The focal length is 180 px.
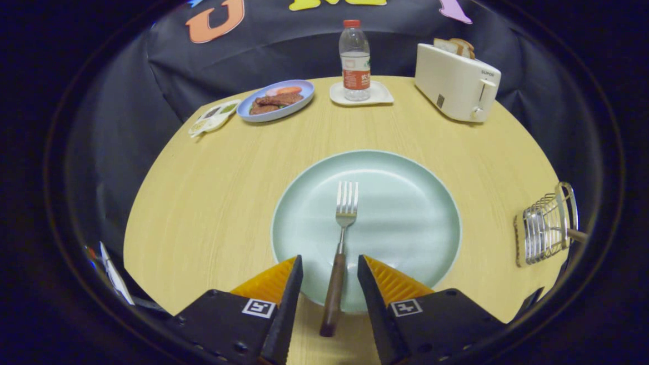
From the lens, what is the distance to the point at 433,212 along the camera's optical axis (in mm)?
183

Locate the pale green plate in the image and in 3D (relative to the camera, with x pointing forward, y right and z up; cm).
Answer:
(416, 211), at (19.2, 11.0, -4.0)

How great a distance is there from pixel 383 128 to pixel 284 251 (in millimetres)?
279

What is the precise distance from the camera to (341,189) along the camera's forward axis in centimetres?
22.7

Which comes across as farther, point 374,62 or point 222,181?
point 374,62

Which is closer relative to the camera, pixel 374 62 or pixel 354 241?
pixel 354 241

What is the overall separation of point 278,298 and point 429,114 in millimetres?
420

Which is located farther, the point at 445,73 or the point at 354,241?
the point at 445,73

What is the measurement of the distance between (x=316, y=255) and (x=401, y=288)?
0.368 feet

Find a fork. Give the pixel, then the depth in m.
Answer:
(341, 239), 0.180 m

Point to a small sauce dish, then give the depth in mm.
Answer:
(213, 116), 427 mm

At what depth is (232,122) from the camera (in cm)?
40.9

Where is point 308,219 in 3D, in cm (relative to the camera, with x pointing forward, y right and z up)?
(20.9, -1.9, -5.1)

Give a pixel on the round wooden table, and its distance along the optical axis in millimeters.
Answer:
[205,200], 261 millimeters

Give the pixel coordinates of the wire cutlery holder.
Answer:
(547, 225)

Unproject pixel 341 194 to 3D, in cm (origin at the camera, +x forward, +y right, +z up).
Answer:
(22.3, 2.1, -1.8)

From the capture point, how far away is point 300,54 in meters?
0.479

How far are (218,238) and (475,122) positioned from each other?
0.567 meters

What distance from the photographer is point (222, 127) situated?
0.405 m

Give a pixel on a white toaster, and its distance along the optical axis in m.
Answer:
[458, 80], 0.202 m

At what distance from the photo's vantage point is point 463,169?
0.718 feet

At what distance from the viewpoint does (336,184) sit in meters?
0.233

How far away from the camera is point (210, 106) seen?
546mm
